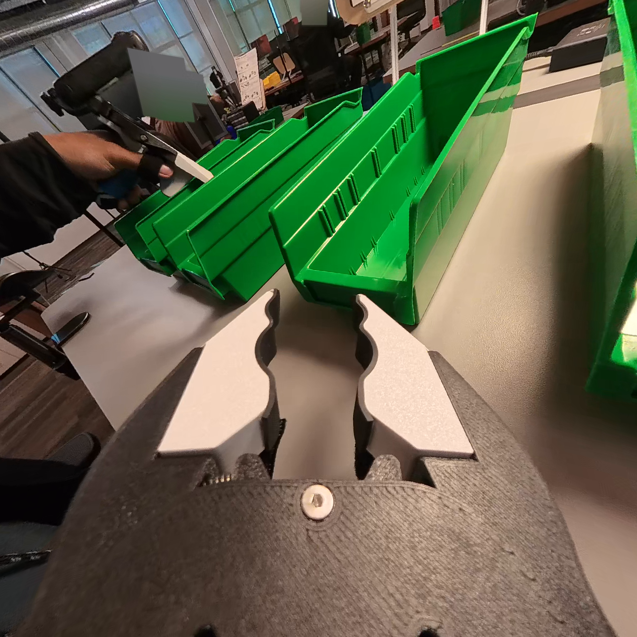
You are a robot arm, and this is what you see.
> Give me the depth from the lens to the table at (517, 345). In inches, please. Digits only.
6.4
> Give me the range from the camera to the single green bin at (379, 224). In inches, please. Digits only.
11.0
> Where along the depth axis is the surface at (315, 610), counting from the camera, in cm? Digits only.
3.9
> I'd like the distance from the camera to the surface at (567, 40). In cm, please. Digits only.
35.9
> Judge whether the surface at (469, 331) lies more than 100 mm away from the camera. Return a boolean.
true
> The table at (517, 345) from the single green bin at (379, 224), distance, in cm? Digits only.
17.4
